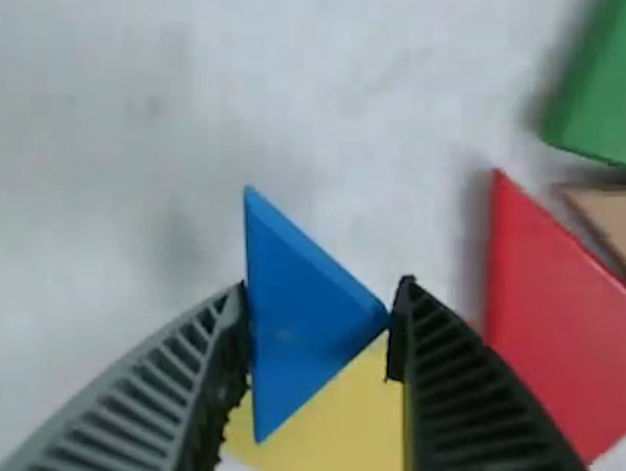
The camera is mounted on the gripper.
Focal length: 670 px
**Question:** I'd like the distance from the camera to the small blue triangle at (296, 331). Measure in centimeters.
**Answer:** roughly 11.5 cm

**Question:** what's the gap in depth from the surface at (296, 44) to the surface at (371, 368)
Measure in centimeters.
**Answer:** roughly 2.6 cm

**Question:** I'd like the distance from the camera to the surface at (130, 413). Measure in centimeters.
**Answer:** roughly 9.1 cm

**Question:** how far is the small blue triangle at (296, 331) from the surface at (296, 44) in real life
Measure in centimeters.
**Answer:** roughly 5.6 cm

